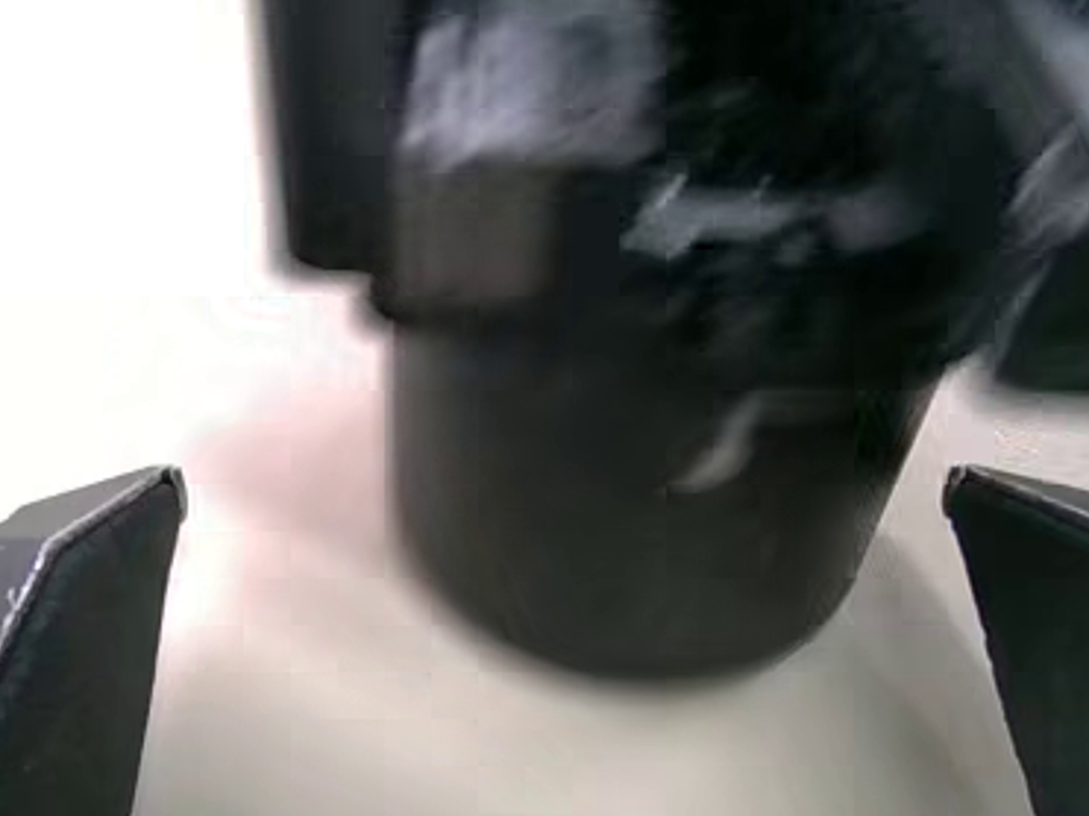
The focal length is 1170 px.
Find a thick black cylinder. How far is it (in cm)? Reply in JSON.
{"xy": [644, 518], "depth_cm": 8.8}
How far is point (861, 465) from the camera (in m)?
0.087
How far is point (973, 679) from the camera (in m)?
0.104
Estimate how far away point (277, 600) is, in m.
0.107
